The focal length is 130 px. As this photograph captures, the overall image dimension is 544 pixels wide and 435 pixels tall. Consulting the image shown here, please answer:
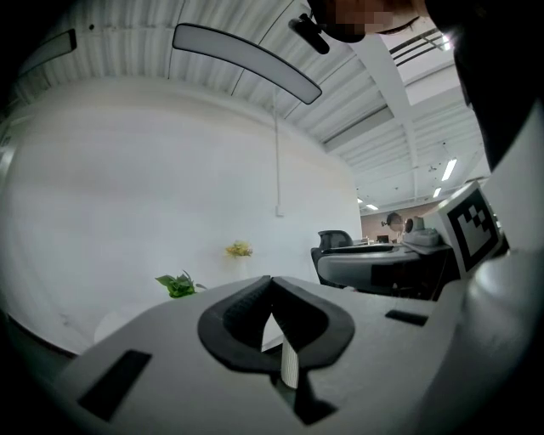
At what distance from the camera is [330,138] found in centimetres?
196.2

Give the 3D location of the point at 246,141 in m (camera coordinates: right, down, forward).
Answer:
(-0.256, -0.721, 1.120)

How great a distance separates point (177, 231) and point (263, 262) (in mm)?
656

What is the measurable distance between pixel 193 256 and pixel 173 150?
2.516 ft

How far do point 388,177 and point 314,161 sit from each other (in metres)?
3.038

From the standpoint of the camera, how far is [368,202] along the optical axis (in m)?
4.515

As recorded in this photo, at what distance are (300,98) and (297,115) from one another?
28.65 inches

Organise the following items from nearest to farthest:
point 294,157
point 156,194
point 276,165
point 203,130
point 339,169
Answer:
1. point 156,194
2. point 203,130
3. point 276,165
4. point 294,157
5. point 339,169

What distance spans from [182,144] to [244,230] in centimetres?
83.0

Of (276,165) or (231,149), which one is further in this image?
(276,165)

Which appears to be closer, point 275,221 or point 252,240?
point 252,240

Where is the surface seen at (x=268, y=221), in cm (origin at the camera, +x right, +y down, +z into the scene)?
(-3.7, 4.6, 107.3)

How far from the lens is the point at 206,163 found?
872 millimetres

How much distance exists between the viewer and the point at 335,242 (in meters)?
0.934

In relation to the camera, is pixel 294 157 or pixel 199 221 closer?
pixel 199 221

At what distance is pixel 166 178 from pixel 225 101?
110.3cm

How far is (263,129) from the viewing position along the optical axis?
129.7cm

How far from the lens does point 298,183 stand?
141.5 centimetres

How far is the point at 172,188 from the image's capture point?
0.705 meters

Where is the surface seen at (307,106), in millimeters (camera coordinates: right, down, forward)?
(459, -1451, 1357)

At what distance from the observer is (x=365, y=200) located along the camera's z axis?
4.475 m

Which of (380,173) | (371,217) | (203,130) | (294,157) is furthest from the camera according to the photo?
(371,217)

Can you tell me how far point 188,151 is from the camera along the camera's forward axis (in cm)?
80.0
